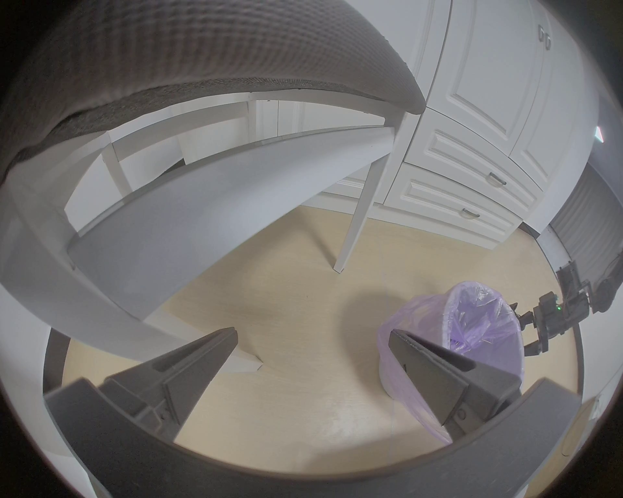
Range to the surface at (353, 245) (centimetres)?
40.2 centimetres.
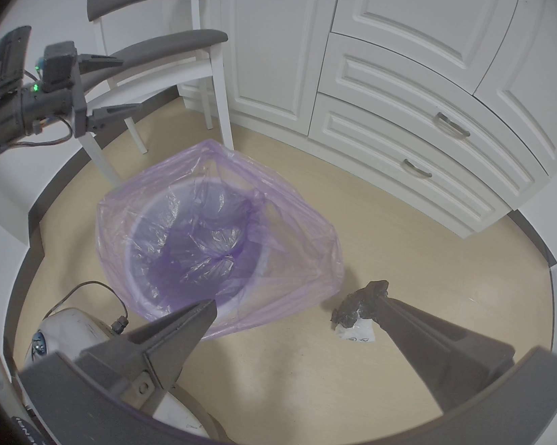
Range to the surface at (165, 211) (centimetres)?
27.2 centimetres.
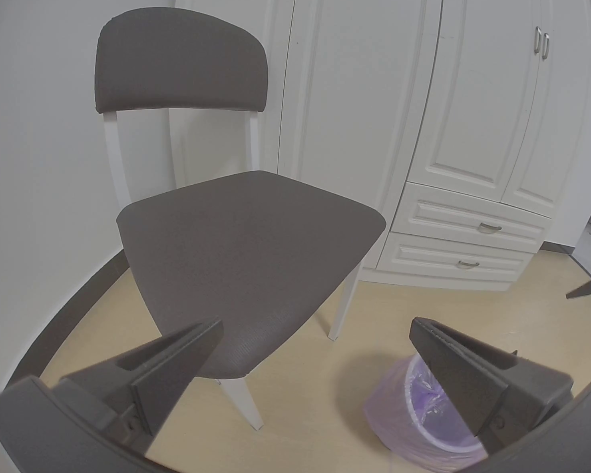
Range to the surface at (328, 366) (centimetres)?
53.7 centimetres.
